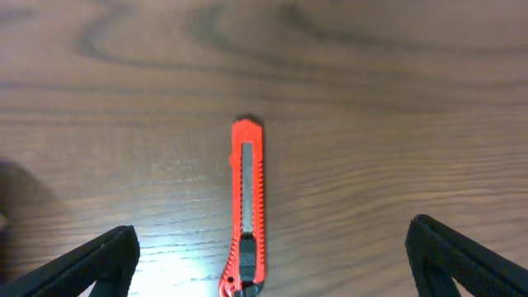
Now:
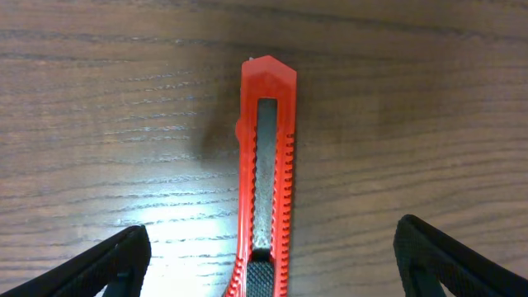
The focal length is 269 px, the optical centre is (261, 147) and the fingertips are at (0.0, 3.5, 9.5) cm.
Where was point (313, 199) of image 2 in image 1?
[278, 200]
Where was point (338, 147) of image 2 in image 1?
[289, 168]
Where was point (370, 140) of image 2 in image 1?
[307, 163]
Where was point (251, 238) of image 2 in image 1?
[241, 225]
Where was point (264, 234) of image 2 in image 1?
[248, 223]
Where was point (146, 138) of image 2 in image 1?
[177, 168]
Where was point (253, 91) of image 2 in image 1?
[238, 138]
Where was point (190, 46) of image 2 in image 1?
[205, 116]
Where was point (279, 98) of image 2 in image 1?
[253, 141]
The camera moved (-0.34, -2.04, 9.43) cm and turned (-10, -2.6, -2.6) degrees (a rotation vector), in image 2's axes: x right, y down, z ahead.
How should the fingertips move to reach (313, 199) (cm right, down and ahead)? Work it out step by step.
Same point in image 1: (278, 200)
Lens distortion: small
Corrected for the turn = (278, 200) rotated by (10, 2.6, 2.6) degrees = (289, 153)
Shift in y = 153 - 199 = -46 px
Pixels from centre = 153 - 147 = 6 px
Depth = (focal length * move down - pixels from centre * move ahead) / shift = (269 * (-2.04) - 6 * 9.43) / (-46) = (-548.76 - 56.58) / (-46) = -605.34 / (-46) = 13.2 cm
Right of the camera = (x - centre x) * depth / focal length = (313 - 261) * 13.2 / 269 = 2.6 cm
Down from the camera = (y - centre y) * depth / focal length = (199 - 147) * 13.2 / 269 = 2.6 cm
Offset = (right, down, depth) - fingertips = (2.6, 2.6, 13.2) - (0.0, 3.5, 9.5) = (2.6, -0.9, 3.7) cm
Would closing now pinch that exact spot? no
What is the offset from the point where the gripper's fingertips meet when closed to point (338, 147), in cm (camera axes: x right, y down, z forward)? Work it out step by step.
Same point in image 1: (289, 168)
Lens distortion: small
Corrected for the turn = (289, 168) rotated by (10, 2.6, 2.6) degrees = (302, 122)
Shift in x = 302 - 338 = -36 px
Pixels from centre = 302 - 261 = 41 px
Depth = (focal length * move right - pixels from centre * move ahead) / shift = (269 * (-0.34) - 41 * 9.43) / (-36) = (-91.46 - 386.63) / (-36) = -478.09 / (-36) = 13.3 cm
Right of the camera = (x - centre x) * depth / focal length = (338 - 261) * 13.3 / 269 = 3.8 cm
Down from the camera = (y - centre y) * depth / focal length = (147 - 147) * 13.3 / 269 = 0.0 cm
Offset = (right, down, depth) - fingertips = (3.8, 0.0, 13.3) - (0.0, 3.5, 9.5) = (3.8, -3.5, 3.8) cm
Would closing now pinch that exact spot? no
